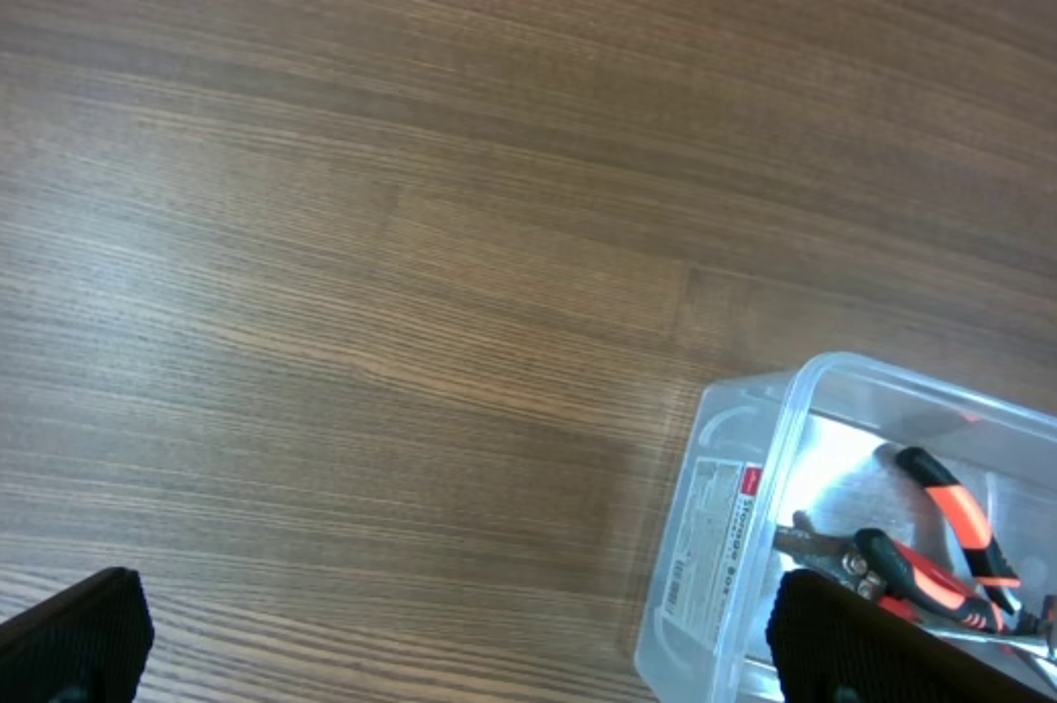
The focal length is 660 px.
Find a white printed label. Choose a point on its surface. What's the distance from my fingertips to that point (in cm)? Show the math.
Where the fingertips would meet: pixel (457, 601), depth ≈ 9.5 cm
White printed label: pixel (722, 484), depth ≈ 29.9 cm
Forward = object depth − fingertip depth = 29.9 − 9.5 = 20.4 cm
Right of the fingertips ≈ 11.8 cm
Down from the fingertips ≈ 1.9 cm
Total distance = √(forward² + right² + down²) = √(20.4² + 11.8² + 1.9²) = 23.6 cm
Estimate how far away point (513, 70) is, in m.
0.35
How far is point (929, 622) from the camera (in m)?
0.36
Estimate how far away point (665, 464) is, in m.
0.36
